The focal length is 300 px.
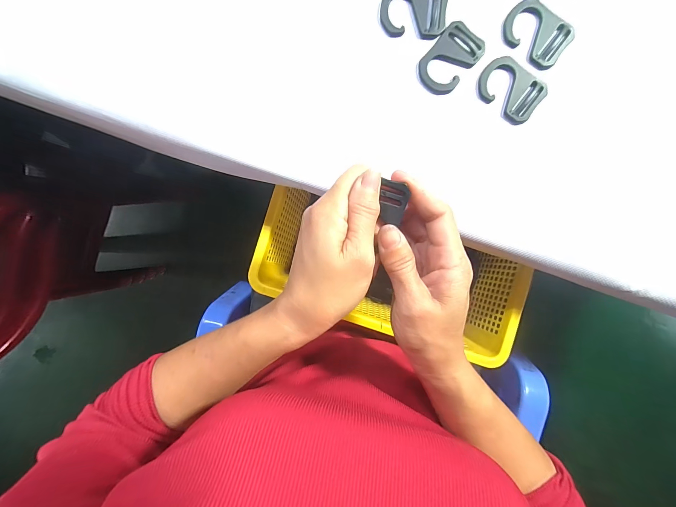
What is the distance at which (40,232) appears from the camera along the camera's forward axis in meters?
0.508

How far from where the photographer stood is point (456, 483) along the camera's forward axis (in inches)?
7.30

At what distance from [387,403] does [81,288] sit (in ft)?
2.650

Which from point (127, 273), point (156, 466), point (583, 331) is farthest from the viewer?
point (583, 331)

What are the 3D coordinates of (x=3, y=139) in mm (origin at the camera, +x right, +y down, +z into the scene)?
(-544, -186, 484)

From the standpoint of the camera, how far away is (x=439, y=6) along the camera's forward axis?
226 millimetres

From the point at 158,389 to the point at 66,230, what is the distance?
62.6 centimetres

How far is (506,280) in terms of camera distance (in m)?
0.350

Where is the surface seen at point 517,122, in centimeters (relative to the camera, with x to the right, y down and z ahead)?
(14.1, -10.3, 23.2)

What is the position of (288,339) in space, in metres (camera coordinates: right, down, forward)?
(-0.033, 0.056, 0.195)

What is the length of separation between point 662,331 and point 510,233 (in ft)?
3.338

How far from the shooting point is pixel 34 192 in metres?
0.556

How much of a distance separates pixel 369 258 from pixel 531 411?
0.370m

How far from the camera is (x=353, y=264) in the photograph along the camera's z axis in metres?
0.176

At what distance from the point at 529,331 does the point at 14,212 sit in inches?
70.98

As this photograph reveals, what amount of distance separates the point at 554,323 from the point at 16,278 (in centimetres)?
175.8

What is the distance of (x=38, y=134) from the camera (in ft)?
1.775

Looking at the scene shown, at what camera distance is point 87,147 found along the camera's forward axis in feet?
2.158

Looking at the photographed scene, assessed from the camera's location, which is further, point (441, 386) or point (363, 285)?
point (441, 386)

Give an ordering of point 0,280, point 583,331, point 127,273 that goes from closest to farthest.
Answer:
1. point 0,280
2. point 127,273
3. point 583,331

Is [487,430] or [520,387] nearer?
[487,430]

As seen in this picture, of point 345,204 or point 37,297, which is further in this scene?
point 37,297

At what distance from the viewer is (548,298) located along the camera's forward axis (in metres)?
1.339
